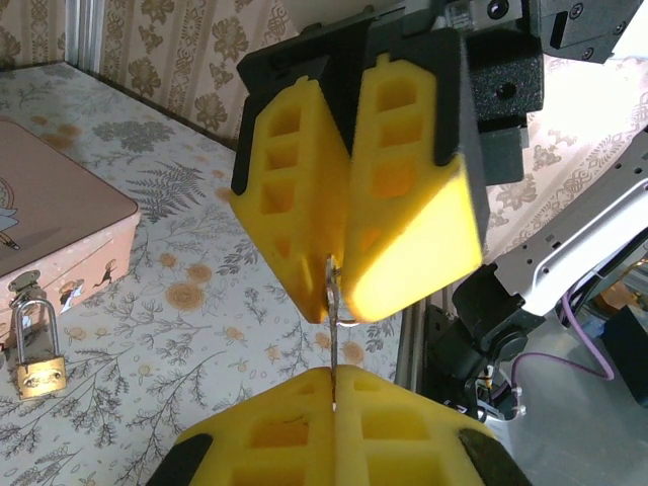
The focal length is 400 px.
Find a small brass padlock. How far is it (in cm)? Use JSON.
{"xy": [42, 377], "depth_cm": 29.3}
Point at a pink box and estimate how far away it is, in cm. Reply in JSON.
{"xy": [68, 225], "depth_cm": 32.4}
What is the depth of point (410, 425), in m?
0.071
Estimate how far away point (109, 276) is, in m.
0.390
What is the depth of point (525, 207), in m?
0.701
